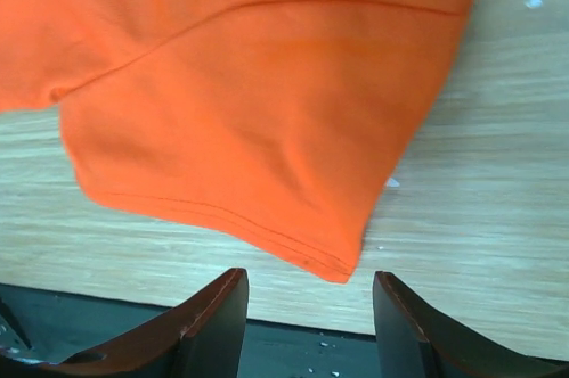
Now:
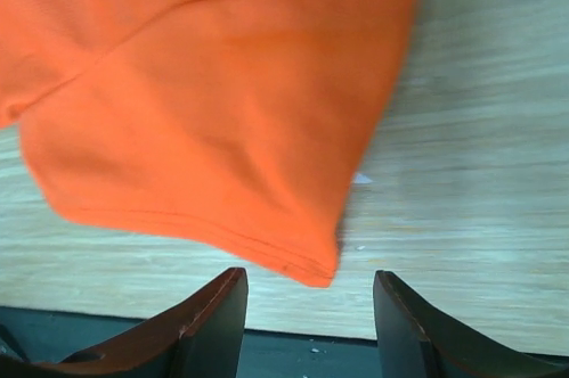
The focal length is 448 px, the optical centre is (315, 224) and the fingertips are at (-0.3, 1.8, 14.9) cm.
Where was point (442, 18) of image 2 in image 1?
[487, 40]
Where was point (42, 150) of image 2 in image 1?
[82, 134]
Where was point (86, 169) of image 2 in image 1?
[122, 154]
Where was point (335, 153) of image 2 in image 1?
[371, 157]
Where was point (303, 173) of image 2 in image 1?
[336, 174]
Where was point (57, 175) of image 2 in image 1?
[94, 159]
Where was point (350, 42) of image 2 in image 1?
[399, 55]
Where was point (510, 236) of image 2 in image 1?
[526, 245]
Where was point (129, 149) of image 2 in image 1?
[167, 139]
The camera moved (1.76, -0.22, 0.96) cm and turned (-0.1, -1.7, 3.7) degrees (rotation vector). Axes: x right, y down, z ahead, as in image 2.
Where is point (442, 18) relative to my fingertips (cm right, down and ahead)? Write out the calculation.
In image 1: (487, 40)
Lens distortion: small
Without the rotation = (487, 40) rotated by (0.1, 1.7, -3.7) degrees = (490, 26)
Disparity in x = 490 - 442 = 48 px
Pixels from centre = 490 - 315 = 175 px
Depth = (focal length * move right - pixels from centre * move ahead) / disparity = (448 * 1.76 - 175 * 0.96) / 48 = (788.48 - 168) / 48 = 620.48 / 48 = 12.9 cm
Right of the camera = (x - centre x) * depth / focal length = (442 - 315) * 12.9 / 448 = 3.7 cm
Down from the camera = (y - centre y) * depth / focal length = (18 - 224) * 12.9 / 448 = -5.9 cm
Offset = (right, down, depth) - fingertips = (3.7, -5.9, 12.9) - (-0.3, 1.8, 14.9) = (4.0, -7.7, -2.0) cm
Between the fingers? no
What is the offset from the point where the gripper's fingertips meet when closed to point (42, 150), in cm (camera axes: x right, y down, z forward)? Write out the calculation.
In image 1: (82, 134)
Lens distortion: small
Without the rotation = (82, 134) rotated by (0.1, 1.7, -3.7) degrees = (93, 149)
Disparity in x = 93 - 42 = 51 px
Pixels from centre = 93 - 315 = -222 px
Depth = (focal length * move right - pixels from centre * move ahead) / disparity = (448 * 1.76 - (-222) * 0.96) / 51 = (788.48 - (-213.12)) / 51 = 1001.6 / 51 = 19.6 cm
Right of the camera ~ -12.1 cm
Down from the camera ~ -3.3 cm
Offset = (right, down, depth) - fingertips = (-12.1, -3.3, 19.6) - (-0.3, 1.8, 14.9) = (-11.8, -5.1, 4.7) cm
Between the fingers? no
